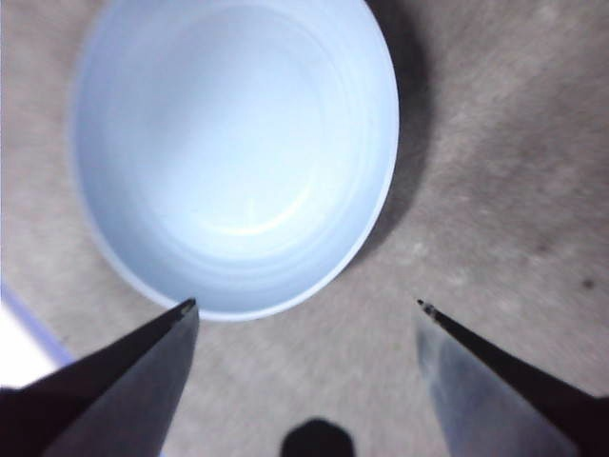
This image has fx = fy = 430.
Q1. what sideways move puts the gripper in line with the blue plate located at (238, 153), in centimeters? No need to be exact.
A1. 4 cm to the left

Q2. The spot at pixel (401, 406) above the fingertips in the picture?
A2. no

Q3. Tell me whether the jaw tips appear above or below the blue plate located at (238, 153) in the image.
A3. below

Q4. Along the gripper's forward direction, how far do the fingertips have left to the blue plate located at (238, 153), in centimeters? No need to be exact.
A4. 13 cm

